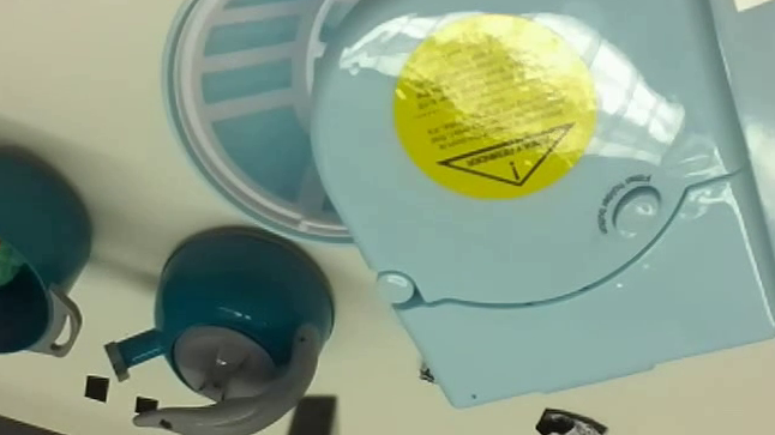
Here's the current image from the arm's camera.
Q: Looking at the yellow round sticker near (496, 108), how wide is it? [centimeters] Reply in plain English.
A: The width of the yellow round sticker near (496, 108) is 6.5 centimetres.
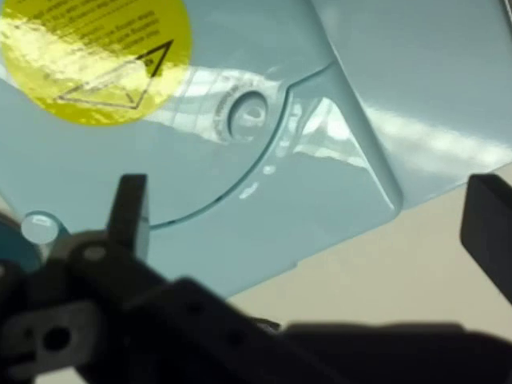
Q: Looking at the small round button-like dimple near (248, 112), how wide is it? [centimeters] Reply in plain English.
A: The width of the small round button-like dimple near (248, 112) is 1.4 centimetres.
